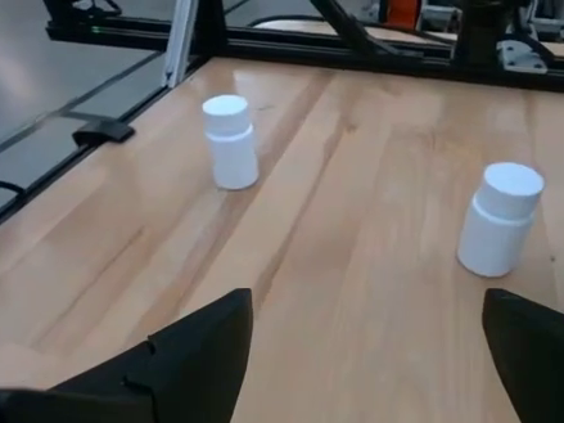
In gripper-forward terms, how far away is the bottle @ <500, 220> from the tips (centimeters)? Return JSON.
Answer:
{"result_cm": 14.7}
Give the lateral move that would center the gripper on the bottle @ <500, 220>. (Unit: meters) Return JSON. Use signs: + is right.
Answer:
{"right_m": 0.096}
